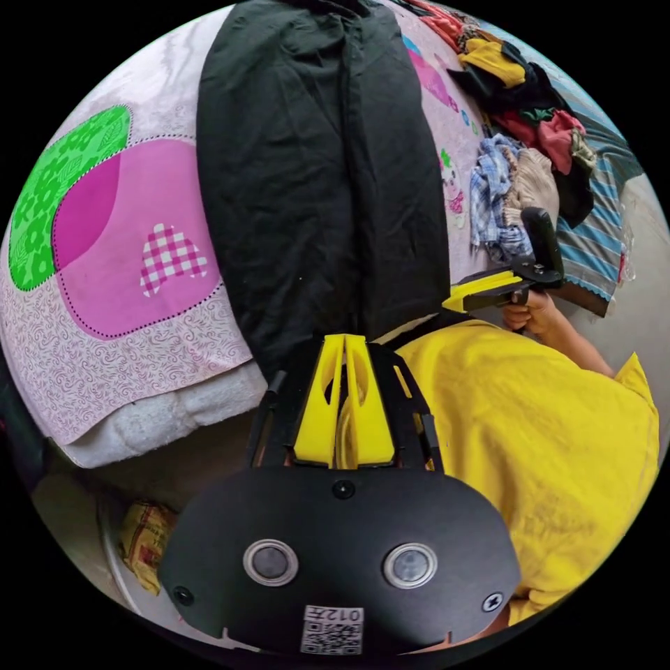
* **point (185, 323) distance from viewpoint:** 111 mm
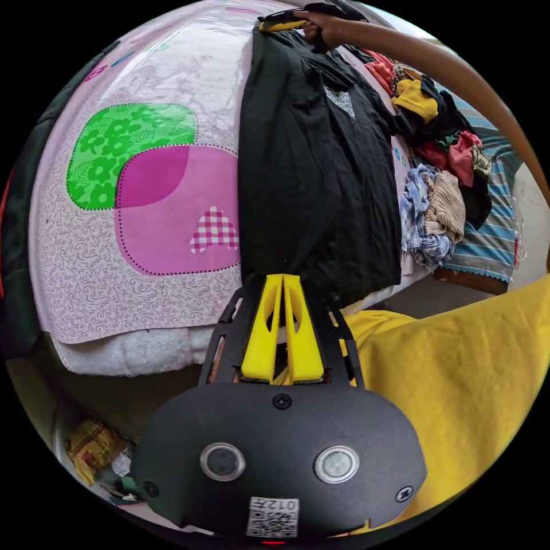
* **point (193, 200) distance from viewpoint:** 128 mm
